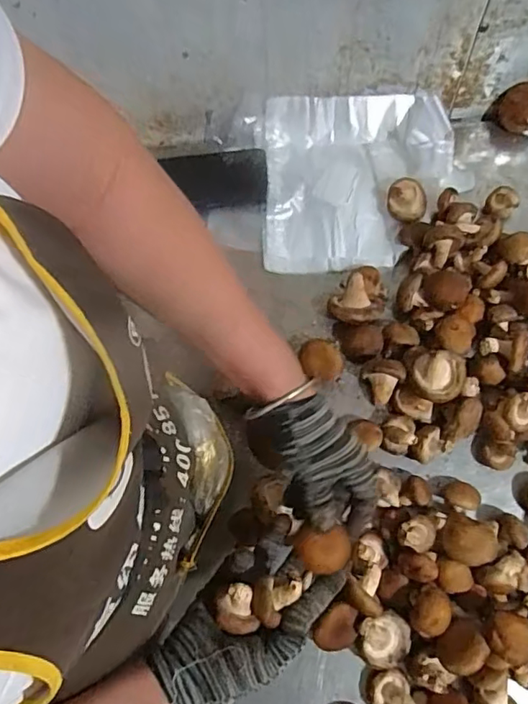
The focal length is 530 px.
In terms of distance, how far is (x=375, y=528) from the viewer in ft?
1.792

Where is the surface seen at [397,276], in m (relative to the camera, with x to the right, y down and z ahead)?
(0.172, -0.085, 0.660)

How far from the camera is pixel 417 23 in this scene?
0.583 m

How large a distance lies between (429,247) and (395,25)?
225mm

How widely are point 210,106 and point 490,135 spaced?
1.186ft

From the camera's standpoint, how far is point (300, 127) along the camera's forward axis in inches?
27.51

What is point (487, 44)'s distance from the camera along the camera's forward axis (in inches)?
23.90

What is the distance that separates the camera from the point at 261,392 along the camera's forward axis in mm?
420

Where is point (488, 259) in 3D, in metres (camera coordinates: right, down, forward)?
(0.267, -0.100, 0.610)

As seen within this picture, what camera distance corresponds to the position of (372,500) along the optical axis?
0.441 m

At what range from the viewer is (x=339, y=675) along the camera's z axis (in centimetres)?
50.9

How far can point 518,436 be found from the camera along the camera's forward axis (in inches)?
21.06

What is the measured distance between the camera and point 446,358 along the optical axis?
54.6cm

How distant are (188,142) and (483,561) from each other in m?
0.602

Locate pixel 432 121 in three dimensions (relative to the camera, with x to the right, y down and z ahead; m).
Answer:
(0.216, -0.274, 0.676)
